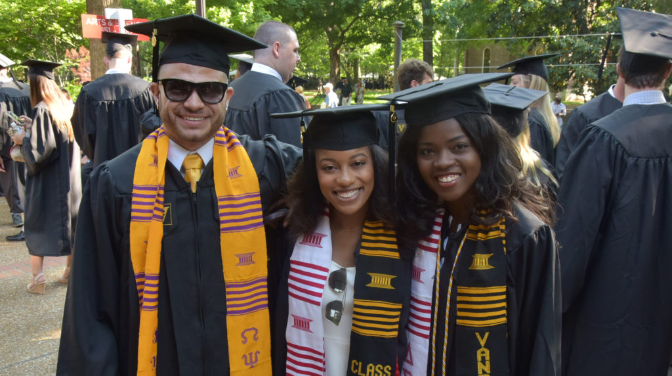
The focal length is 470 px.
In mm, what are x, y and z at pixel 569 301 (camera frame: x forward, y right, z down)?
(2787, 1371, 665)

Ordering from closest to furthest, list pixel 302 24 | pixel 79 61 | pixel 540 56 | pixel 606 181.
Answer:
pixel 606 181 < pixel 540 56 < pixel 79 61 < pixel 302 24

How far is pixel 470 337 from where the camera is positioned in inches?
69.4

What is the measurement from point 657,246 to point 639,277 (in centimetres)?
21

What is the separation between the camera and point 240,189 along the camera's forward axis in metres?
1.99

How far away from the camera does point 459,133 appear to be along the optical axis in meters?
1.86

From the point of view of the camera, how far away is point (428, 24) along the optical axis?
1947 cm

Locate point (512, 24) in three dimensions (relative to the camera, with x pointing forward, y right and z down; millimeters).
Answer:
(15516, 5784, -5334)

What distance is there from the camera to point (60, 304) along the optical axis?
14.9 ft

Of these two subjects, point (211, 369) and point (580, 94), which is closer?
point (211, 369)

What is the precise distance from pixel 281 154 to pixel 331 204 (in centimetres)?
36

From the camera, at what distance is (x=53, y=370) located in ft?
11.5

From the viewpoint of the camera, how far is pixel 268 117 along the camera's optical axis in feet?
12.2

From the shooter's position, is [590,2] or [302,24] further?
[302,24]

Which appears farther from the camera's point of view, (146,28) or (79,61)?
(79,61)

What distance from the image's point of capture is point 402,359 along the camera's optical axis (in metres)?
1.91

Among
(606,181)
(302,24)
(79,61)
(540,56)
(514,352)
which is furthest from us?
(302,24)

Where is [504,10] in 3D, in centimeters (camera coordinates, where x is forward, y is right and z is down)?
(1553, 551, -579)

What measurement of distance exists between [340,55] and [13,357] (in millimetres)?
33988

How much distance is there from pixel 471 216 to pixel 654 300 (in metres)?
1.66

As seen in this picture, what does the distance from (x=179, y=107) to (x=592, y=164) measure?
7.38 feet

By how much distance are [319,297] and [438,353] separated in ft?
1.67

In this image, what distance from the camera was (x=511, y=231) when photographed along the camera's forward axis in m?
1.79
